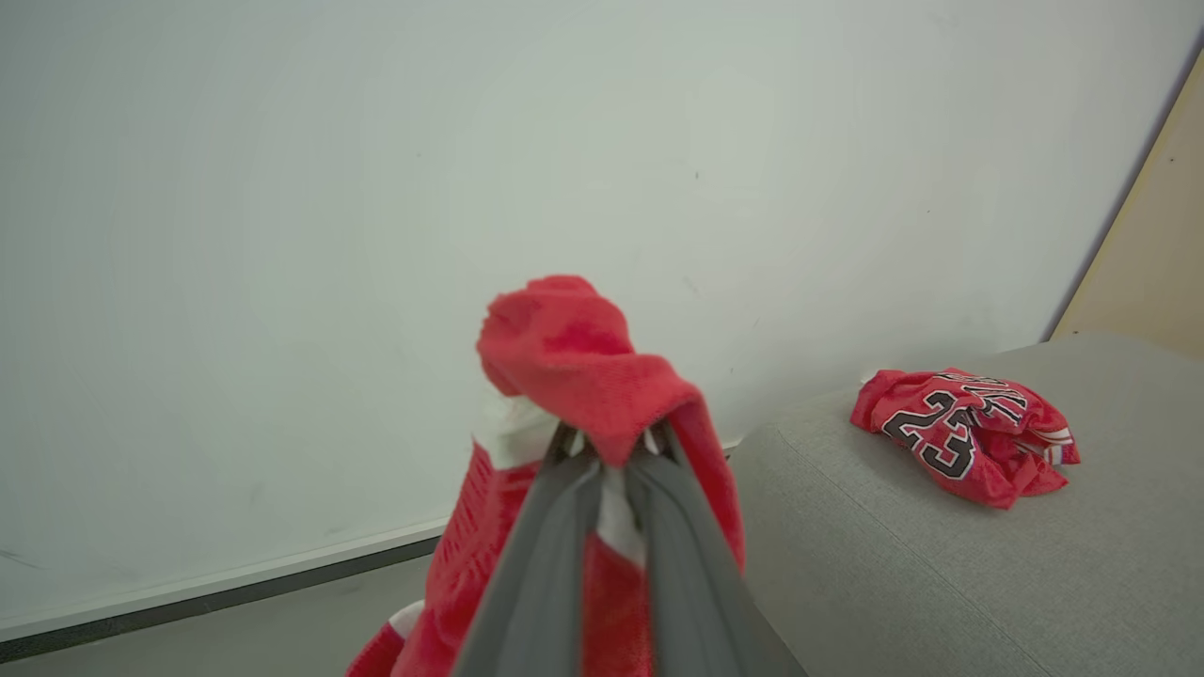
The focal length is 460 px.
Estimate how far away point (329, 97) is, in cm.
44.1
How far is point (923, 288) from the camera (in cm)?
100.0
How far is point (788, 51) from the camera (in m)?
0.61
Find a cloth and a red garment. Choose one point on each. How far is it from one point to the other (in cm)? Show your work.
Cloth: at (570, 374), depth ≈ 8.5 cm
Red garment: at (984, 433), depth ≈ 47.6 cm
Difference across the image ≈ 41.7 cm
Depth difference = 47.6 - 8.5 = 39.1 cm
Straight-line distance = √(difference across the image² + depth difference²) = √(41.7² + 39.1²) = 57.2 cm
